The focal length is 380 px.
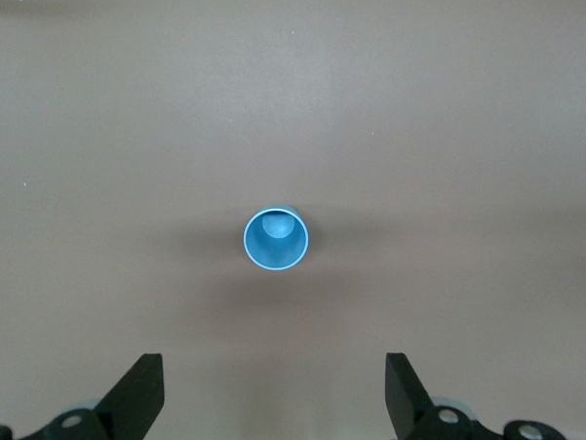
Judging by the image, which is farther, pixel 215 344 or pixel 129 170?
pixel 215 344

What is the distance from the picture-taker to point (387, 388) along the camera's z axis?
148 millimetres

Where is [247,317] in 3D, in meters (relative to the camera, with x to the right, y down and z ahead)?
(-0.072, 0.153, 0.593)

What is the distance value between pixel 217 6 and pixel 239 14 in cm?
2.9

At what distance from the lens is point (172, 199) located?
0.548 metres

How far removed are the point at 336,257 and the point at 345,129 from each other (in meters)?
0.189

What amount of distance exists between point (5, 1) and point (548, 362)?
37.69 inches

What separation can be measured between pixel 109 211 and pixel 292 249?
27.1 cm

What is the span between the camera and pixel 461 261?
0.577m

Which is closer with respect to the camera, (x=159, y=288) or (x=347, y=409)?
(x=159, y=288)

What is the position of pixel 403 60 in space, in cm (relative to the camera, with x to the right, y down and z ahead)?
(15.0, -21.8, 50.9)

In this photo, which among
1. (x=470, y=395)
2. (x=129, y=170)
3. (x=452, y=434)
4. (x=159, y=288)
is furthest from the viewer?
(x=470, y=395)

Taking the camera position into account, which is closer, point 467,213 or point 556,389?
point 467,213

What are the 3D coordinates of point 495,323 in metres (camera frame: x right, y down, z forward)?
(0.328, 0.167, 0.602)

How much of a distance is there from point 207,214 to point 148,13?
0.276m

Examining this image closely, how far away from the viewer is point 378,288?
586mm

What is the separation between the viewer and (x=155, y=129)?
20.67 inches

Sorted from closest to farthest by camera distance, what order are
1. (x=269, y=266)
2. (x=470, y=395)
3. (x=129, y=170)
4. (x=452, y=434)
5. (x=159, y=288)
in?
1. (x=452, y=434)
2. (x=269, y=266)
3. (x=129, y=170)
4. (x=159, y=288)
5. (x=470, y=395)

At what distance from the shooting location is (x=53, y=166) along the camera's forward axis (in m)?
0.535

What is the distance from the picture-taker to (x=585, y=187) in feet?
1.812

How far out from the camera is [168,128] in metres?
0.525

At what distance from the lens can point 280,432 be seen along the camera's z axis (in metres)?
0.643

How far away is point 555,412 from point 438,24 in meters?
0.665
